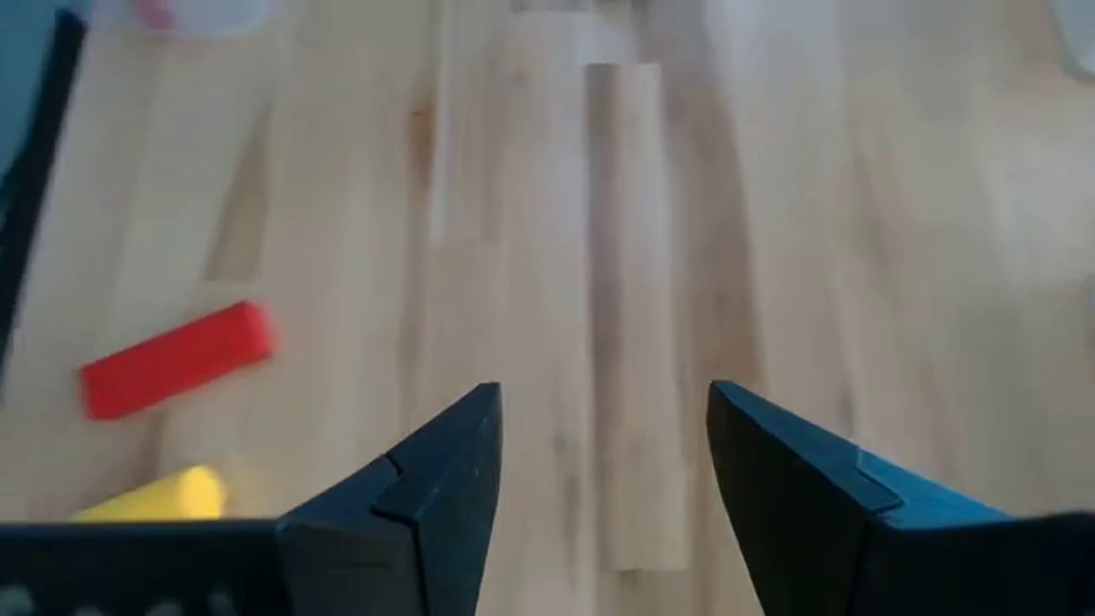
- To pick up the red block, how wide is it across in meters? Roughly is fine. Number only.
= 0.03
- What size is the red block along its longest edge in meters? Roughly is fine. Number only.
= 0.09
